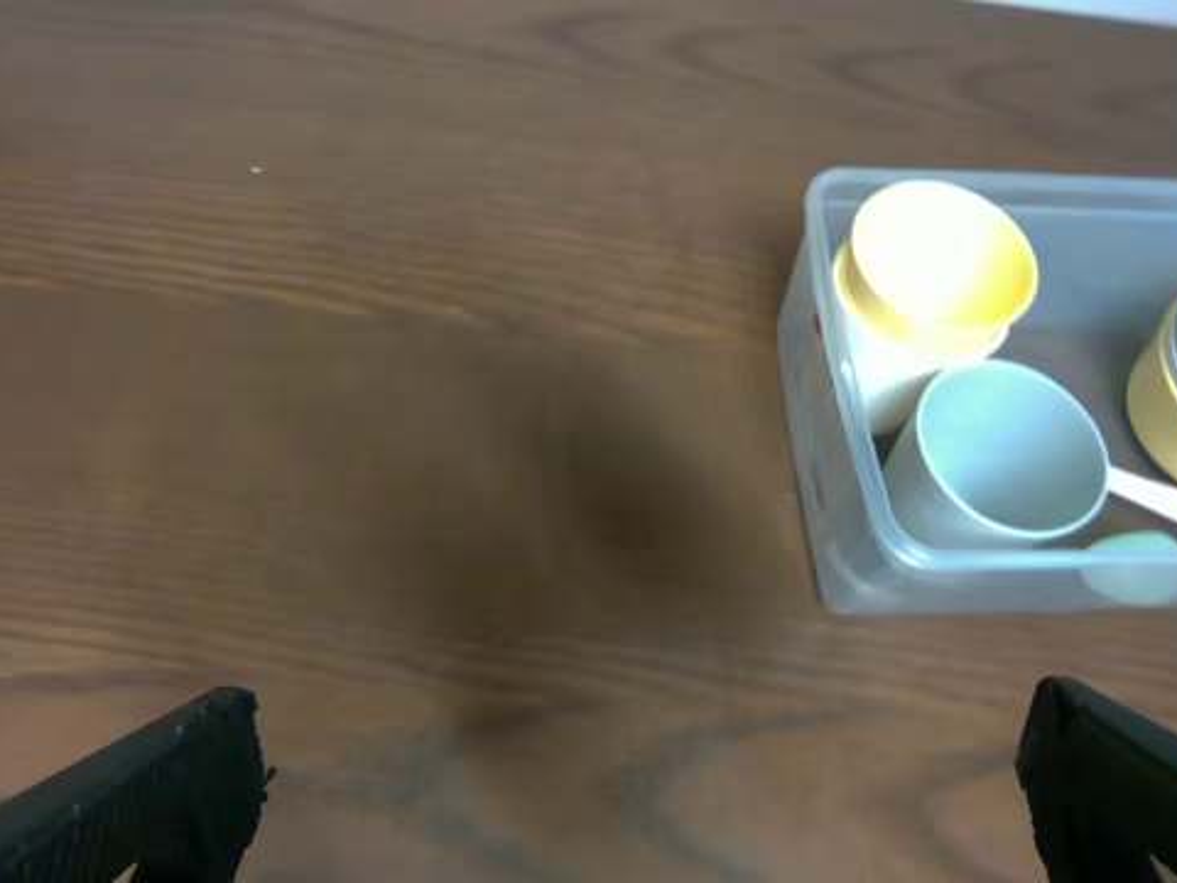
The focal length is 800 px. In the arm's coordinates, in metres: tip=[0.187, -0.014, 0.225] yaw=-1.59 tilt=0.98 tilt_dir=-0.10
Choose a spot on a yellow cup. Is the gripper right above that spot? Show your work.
Yellow cup: at (945, 253)
Where the gripper would land: (555, 845)
Gap right in the image ≈ 0.148 m
Gap up in the image ≈ 0.222 m
Image right, in the arm's axes = (cos(yaw), sin(yaw)) = (cos(-1.59), sin(-1.59)) = (-0.019, -1.000)
Image up, in the arm's axes = (-sin(yaw), cos(yaw)) = (1.000, -0.019)
Move = gap right × image right + gap up × image up = 0.148 × (-0.019, -1.000) + 0.222 × (1.000, -0.019) = (0.219, -0.152) m
Target = tip + move = (0.187, -0.014) + (0.219, -0.152) = (0.406, -0.166) m
Distance to move = √(0.219² + (-0.152)²) = 0.267 m
Lined up (within 0.02 m)? 0.267 ≥ 0.02, so no
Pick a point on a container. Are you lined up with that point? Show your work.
Container: at (1129, 234)
Where the gripper would land: (555, 845)
Gap right in the image ≈ 0.263 m
Gap up in the image ≈ 0.269 m
Image right, in the arm's axes = (cos(yaw), sin(yaw)) = (cos(-1.59), sin(-1.59)) = (-0.019, -1.000)
Image up, in the arm's axes = (-sin(yaw), cos(yaw)) = (1.000, -0.019)
Move = gap right × image right + gap up × image up = 0.263 × (-0.019, -1.000) + 0.269 × (1.000, -0.019) = (0.264, -0.268) m
Target = tip + move = (0.187, -0.014) + (0.264, -0.268) = (0.451, -0.282) m
Distance to move = √(0.264² + (-0.268)²) = 0.376 m
Lined up (within 0.02 m)? 0.376 ≥ 0.02, so no
